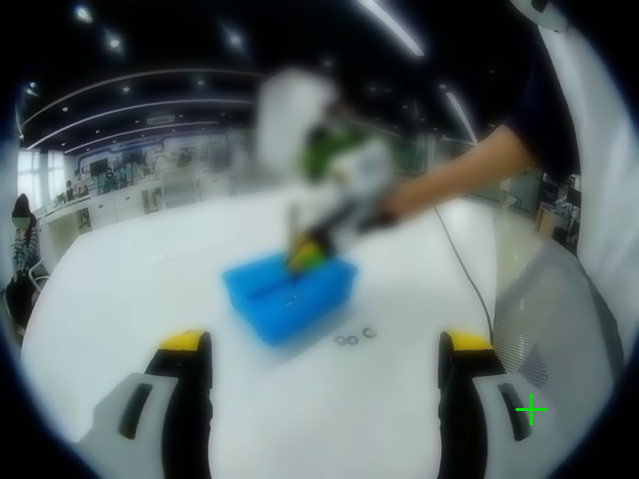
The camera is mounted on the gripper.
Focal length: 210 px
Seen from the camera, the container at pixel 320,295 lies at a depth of 260mm.
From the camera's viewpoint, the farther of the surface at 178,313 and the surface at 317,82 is the surface at 317,82.
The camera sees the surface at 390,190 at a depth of 262mm.
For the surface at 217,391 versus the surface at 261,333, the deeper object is the surface at 261,333.
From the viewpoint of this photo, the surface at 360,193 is 250mm away.
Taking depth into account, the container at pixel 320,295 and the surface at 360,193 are 137mm apart.
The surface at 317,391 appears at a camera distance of 170mm.
